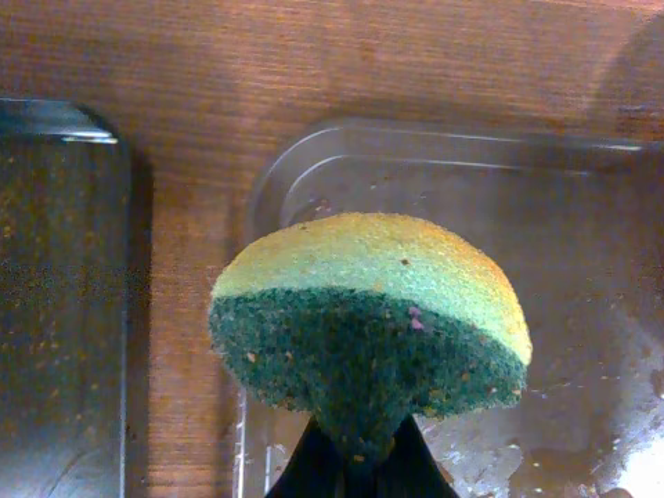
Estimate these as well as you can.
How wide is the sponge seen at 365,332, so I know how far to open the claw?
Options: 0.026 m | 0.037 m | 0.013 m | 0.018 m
0.037 m

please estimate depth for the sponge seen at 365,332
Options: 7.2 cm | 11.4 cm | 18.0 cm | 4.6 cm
7.2 cm

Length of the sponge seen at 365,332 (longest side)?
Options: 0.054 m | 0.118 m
0.054 m

